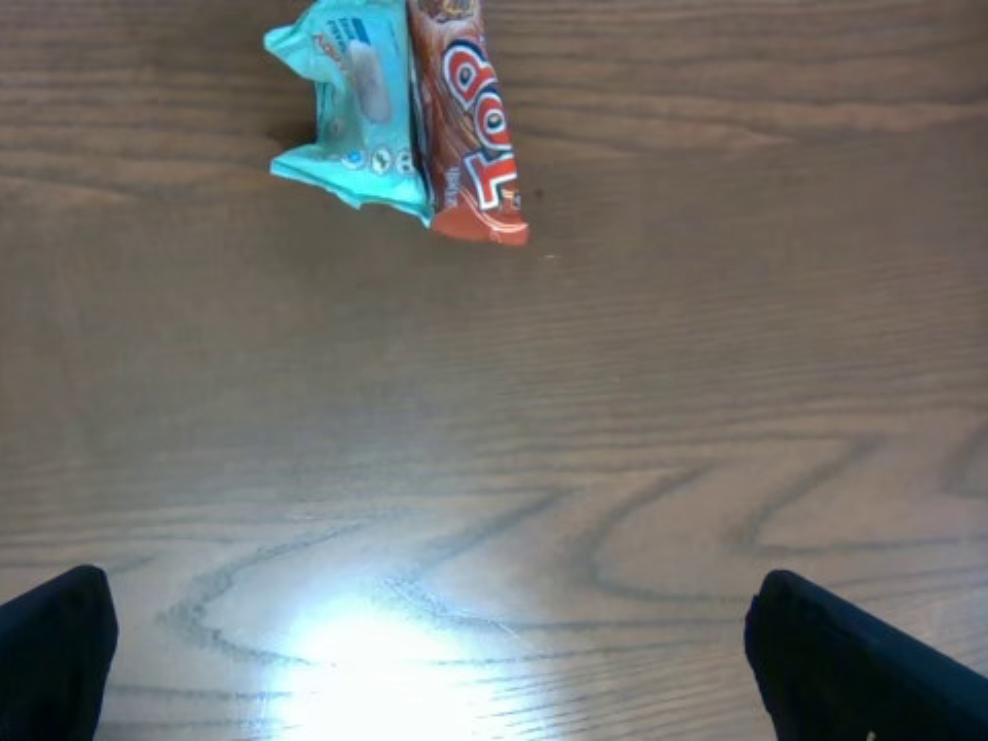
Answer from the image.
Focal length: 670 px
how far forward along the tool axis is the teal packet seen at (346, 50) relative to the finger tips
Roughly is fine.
~28 cm.
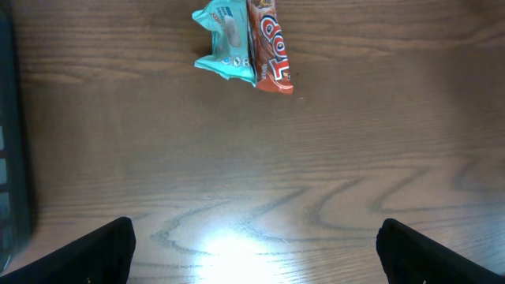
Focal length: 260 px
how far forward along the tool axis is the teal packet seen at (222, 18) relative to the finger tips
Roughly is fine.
~28 cm.
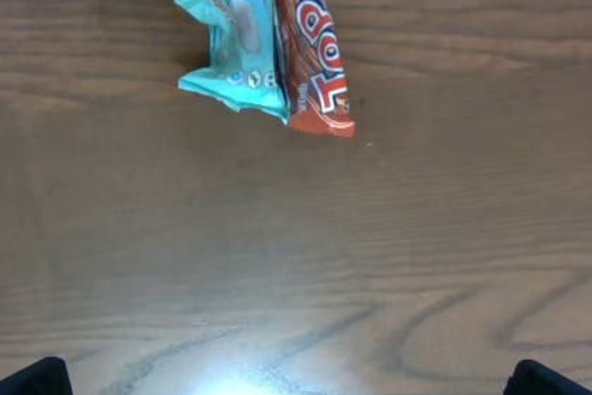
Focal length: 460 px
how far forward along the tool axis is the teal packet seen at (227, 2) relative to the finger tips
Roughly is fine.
~28 cm.
